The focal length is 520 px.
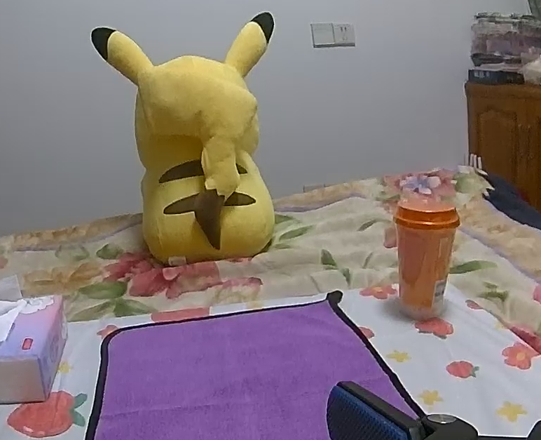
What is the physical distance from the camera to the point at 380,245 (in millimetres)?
928

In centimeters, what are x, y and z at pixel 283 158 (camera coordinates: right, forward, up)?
(5.2, 196.3, 23.1)

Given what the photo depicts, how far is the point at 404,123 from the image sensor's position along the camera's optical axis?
6.724ft

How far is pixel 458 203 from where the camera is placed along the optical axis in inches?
44.94

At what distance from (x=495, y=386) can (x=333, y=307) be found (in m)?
0.241

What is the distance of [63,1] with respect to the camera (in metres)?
1.612

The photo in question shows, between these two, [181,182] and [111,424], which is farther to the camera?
[181,182]

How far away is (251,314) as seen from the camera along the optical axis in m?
0.644

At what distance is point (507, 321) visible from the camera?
62.9cm

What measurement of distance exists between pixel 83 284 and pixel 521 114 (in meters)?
1.634

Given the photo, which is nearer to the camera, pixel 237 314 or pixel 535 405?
pixel 535 405

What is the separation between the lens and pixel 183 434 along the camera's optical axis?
41.5 centimetres

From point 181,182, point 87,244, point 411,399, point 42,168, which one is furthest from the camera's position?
point 42,168

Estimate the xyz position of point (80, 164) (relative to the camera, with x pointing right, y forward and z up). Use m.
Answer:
(-0.668, 1.770, 0.205)

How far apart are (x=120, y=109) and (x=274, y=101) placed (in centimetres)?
55.7

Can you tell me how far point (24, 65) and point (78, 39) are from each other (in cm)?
21.4

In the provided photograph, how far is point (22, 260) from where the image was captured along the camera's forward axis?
3.089 ft

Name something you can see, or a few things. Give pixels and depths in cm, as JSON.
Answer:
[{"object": "tissue box", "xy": [19, 349], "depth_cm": 45.7}, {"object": "purple towel", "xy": [222, 384], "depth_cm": 49.3}, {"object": "lid", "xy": [426, 214], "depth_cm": 59.1}, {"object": "yellow plush toy", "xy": [201, 159], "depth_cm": 84.0}]
